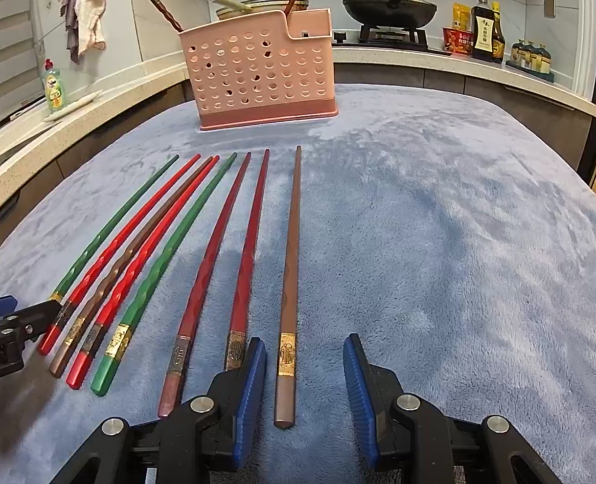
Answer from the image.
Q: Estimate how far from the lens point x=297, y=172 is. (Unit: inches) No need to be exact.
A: about 9 in
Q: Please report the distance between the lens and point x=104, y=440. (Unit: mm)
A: about 52 mm
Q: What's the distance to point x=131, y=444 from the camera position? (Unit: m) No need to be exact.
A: about 0.06 m
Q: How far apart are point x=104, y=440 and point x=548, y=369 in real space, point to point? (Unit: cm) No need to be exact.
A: about 17 cm
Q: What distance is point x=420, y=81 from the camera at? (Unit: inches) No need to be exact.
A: about 27 in
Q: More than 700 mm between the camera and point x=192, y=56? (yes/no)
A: no
